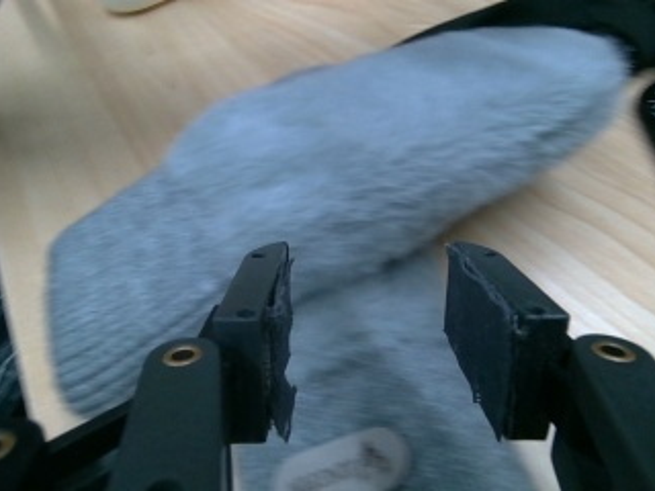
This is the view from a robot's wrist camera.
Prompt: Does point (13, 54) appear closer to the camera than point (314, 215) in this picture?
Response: No.

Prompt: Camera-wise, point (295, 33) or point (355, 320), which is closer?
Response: Point (355, 320).

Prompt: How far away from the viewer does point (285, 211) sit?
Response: Roughly 6.6 inches.

